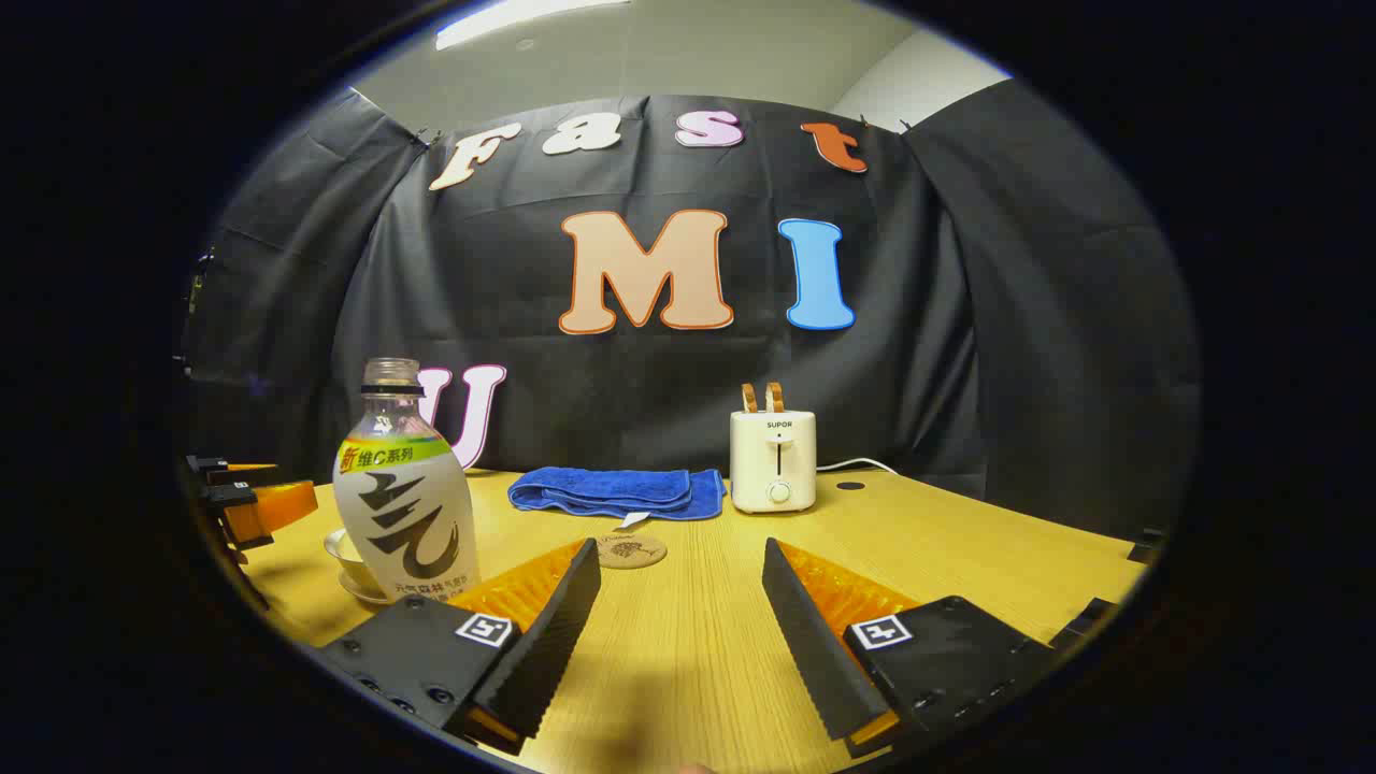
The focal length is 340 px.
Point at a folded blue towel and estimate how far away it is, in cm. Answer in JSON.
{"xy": [613, 491], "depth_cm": 48.0}
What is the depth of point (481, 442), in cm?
59.1
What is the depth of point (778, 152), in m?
0.67
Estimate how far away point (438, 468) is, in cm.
10.0
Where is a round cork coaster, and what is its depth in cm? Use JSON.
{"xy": [631, 550], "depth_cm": 31.8}
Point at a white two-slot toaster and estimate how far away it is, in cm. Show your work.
Location: (772, 460)
Edge pixels: (730, 461), (815, 461)
Apparent span = 815 - 730 = 85 px
True span ≈ 11.4 cm
Distance = focal length * true span / apparent span = 340 * 11.4 / 85 = 45.6 cm
